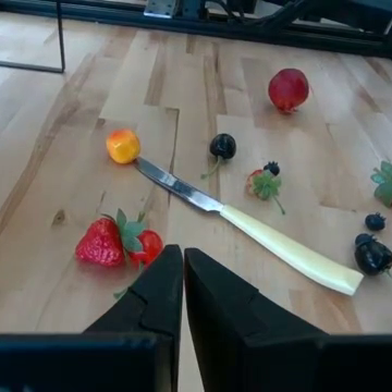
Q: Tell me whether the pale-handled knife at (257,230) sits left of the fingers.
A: no
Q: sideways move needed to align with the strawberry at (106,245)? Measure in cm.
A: left: 4.0cm
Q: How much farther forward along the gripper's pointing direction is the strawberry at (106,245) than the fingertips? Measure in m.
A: 0.110m
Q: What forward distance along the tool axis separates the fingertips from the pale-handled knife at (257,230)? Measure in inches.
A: 5.9in
